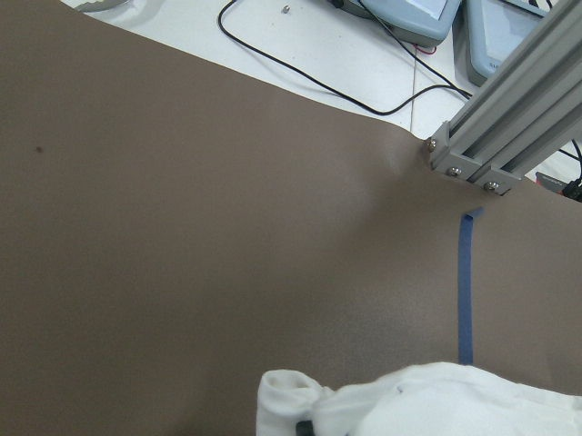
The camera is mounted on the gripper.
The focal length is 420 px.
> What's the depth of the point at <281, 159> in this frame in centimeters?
29.1 centimeters
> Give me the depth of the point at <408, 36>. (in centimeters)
56.5 centimeters
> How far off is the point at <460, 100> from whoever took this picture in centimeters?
55.6 centimeters
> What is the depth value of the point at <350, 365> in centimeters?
23.5 centimeters
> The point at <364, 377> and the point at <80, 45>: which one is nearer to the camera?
the point at <364, 377>
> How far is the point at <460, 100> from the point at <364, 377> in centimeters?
44.4 centimeters
